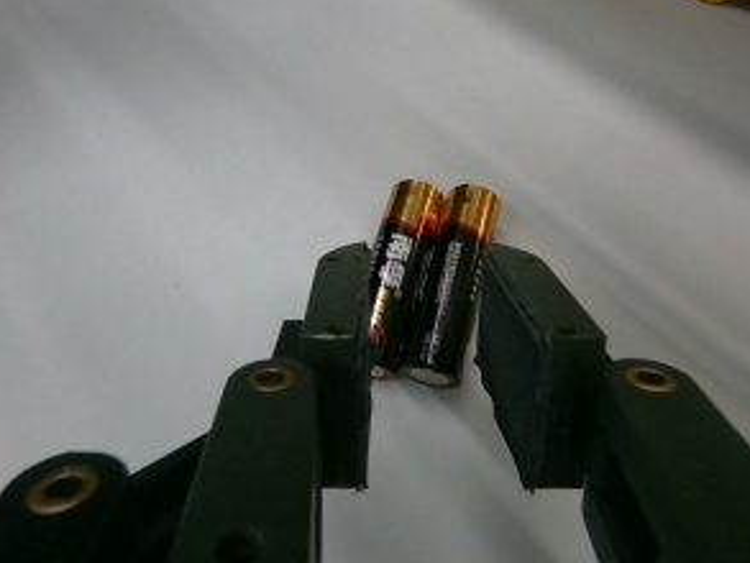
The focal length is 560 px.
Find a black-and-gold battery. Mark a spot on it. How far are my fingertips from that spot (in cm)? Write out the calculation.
Where the fingertips would meet: pixel (421, 288), depth: about 11.2 cm
Black-and-gold battery: pixel (408, 236), depth: about 13.3 cm
Forward = object depth - fingertip depth = 13.3 - 11.2 = 2.1 cm
Right of the fingertips: about -0.2 cm
Down from the fingertips: about -1.1 cm
Distance = sqrt(forward^2 + right^2 + down^2) = sqrt(2.1^2 + (-0.2)^2 + (-1.1)^2) = 2.4 cm
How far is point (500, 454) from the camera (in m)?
0.12
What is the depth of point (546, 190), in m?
0.15
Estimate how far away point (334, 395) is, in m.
0.07
